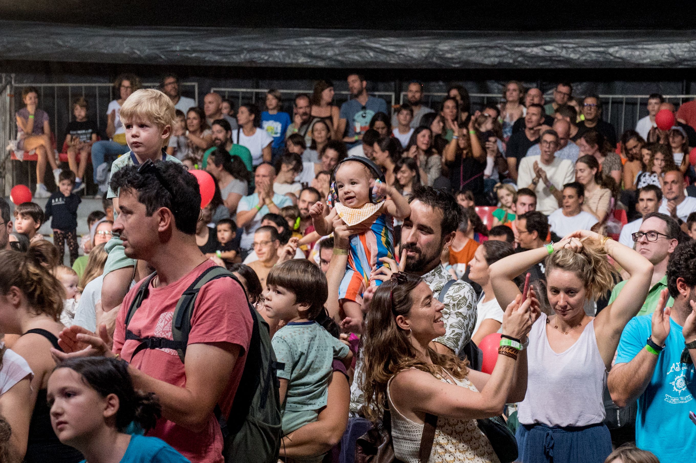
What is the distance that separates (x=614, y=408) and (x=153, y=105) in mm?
3100

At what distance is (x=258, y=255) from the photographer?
6984mm

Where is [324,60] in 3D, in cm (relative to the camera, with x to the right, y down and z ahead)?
(-33, -237, 1066)

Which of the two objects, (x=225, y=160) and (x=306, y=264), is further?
(x=225, y=160)

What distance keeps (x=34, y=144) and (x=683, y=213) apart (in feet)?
28.5

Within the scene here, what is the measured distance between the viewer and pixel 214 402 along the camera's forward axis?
7.23 ft

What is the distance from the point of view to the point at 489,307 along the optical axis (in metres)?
5.36

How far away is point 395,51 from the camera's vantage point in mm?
10508

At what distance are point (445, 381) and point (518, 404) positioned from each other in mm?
1539

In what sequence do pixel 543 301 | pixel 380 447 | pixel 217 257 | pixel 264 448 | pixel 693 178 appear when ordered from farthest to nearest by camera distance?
pixel 693 178
pixel 217 257
pixel 543 301
pixel 380 447
pixel 264 448

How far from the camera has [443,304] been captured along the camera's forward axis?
307 centimetres

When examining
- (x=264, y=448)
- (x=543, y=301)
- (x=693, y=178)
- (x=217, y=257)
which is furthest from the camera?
(x=693, y=178)

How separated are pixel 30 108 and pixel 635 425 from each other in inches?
376

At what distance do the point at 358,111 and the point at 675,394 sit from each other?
7880 mm

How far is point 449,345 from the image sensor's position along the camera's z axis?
122 inches

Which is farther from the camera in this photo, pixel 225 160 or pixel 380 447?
pixel 225 160

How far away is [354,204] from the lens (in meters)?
4.15

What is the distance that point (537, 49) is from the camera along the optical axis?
34.0ft

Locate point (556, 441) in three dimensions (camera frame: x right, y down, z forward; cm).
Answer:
(100, 101, 370)

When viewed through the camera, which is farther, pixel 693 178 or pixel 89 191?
pixel 89 191

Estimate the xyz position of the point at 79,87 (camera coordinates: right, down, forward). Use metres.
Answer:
(-4.31, -2.31, 12.36)

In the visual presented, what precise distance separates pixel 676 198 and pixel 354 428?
5452mm

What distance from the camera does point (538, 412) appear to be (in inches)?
149
